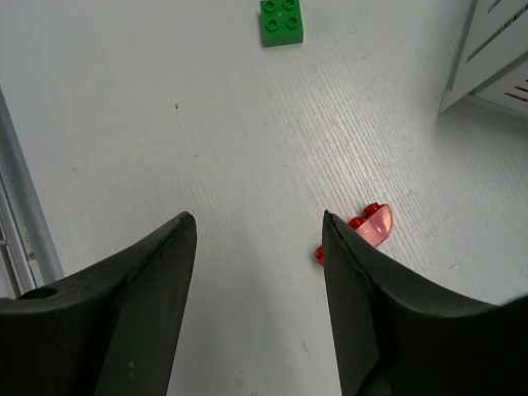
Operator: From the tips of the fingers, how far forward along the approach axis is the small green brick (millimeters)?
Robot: 211
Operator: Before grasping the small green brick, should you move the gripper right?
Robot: Yes.
